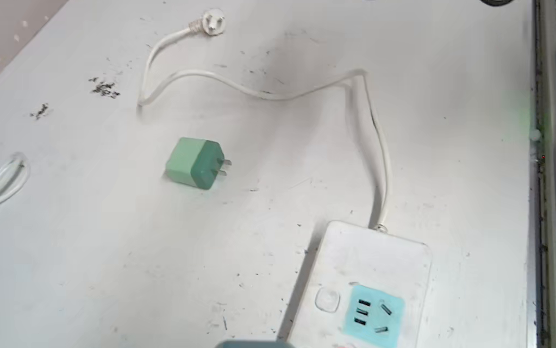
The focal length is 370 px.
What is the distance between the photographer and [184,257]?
1.071 ft

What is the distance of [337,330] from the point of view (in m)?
0.244

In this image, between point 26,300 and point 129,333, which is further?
point 26,300

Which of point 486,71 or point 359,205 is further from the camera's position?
point 486,71

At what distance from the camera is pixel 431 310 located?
272mm

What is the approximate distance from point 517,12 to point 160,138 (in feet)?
1.388

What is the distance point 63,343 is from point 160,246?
0.110 m

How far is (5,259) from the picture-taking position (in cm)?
35.6

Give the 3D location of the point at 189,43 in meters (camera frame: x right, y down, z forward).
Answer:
(-0.124, -0.168, 0.515)

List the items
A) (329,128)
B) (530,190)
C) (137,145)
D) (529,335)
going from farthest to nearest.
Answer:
(137,145)
(329,128)
(530,190)
(529,335)

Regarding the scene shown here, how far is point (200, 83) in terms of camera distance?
46.3cm

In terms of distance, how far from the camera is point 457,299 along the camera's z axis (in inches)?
10.79

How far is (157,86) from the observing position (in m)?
0.473

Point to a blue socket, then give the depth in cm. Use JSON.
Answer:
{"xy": [372, 317], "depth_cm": 24.5}

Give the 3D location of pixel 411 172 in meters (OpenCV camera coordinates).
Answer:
(0.119, 0.000, 0.341)

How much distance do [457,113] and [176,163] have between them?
0.912ft

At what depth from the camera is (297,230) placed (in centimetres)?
32.5

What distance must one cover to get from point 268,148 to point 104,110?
23.5 centimetres
